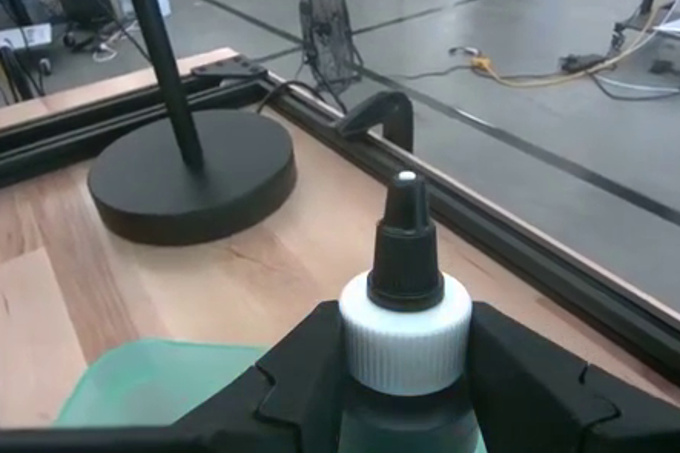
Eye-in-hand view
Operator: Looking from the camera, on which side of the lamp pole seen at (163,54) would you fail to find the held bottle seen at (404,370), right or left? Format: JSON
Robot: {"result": "left"}
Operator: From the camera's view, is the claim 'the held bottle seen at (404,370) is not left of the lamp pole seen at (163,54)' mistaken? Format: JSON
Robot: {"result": "no"}
